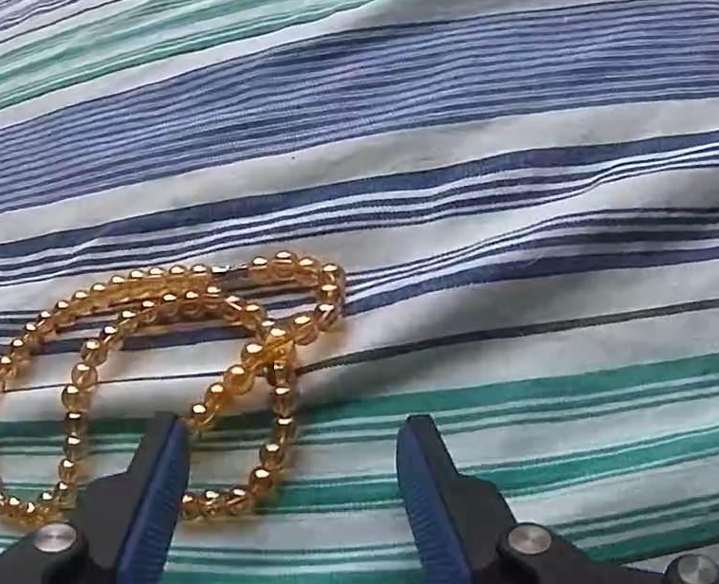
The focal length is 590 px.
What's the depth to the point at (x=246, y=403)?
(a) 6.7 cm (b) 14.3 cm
(b)

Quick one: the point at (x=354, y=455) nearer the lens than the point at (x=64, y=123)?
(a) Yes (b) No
(a)

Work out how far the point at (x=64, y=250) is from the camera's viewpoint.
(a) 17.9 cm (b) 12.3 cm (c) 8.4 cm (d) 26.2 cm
(a)

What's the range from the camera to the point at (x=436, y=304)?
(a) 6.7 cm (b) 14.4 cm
(b)

